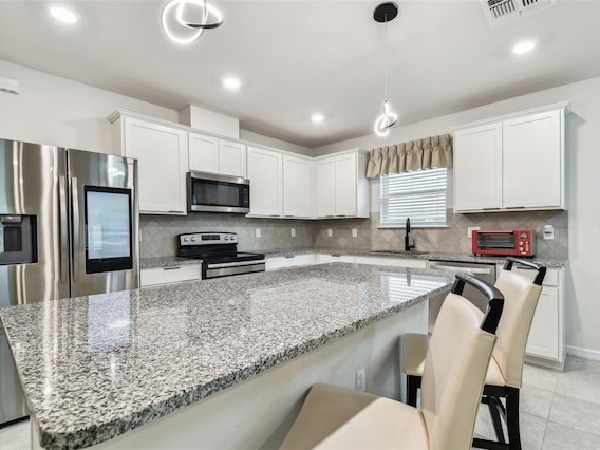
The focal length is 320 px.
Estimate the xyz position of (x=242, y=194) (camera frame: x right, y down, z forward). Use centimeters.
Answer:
(-68, -36, 373)

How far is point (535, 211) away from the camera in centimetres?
316

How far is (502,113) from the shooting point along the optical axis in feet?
11.1

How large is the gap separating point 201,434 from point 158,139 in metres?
2.89

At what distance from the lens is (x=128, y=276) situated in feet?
8.21

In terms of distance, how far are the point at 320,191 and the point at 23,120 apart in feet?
11.0

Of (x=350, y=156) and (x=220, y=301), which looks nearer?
(x=220, y=301)

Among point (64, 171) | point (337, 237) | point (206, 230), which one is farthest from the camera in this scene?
point (337, 237)

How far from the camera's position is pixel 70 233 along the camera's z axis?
2213 millimetres

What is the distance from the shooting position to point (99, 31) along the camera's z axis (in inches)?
84.0

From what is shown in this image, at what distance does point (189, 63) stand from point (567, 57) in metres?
3.05

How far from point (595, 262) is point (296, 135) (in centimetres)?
363

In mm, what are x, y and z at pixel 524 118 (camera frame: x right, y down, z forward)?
(2110, -998, 2975)

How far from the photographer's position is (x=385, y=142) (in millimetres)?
4368

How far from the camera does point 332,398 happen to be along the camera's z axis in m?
0.99

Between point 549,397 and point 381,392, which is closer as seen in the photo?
point 381,392

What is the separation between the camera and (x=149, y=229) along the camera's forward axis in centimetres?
330

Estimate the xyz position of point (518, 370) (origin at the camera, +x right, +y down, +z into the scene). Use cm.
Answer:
(86, 57, 125)

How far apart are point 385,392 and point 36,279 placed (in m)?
2.26

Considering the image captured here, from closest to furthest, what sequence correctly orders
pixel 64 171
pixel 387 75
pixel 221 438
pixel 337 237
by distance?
pixel 221 438, pixel 64 171, pixel 387 75, pixel 337 237

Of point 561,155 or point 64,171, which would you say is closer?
point 64,171

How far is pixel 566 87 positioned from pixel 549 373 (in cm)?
263

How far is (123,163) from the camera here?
99.5 inches
